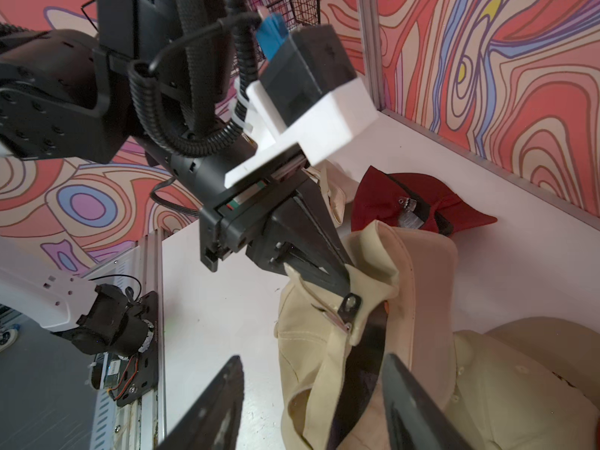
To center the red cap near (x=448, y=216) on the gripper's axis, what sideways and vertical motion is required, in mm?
right 222; down 90
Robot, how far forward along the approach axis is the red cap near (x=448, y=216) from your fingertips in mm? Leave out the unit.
325
